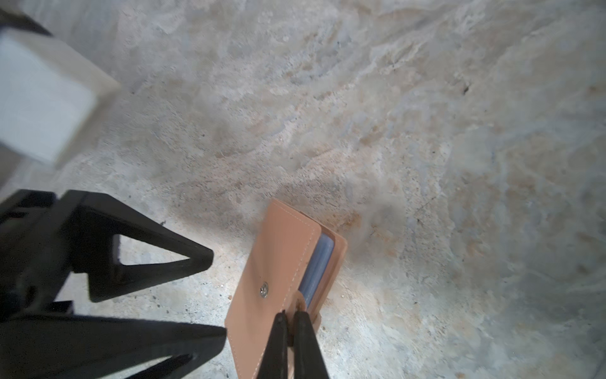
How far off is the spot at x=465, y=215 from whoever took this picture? around 14.6 centimetres
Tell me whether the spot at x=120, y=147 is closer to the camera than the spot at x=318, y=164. no
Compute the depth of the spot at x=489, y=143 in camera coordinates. around 14.4 centimetres
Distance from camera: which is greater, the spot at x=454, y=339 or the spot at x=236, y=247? the spot at x=236, y=247
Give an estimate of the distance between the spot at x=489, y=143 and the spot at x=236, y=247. around 20.5 centimetres
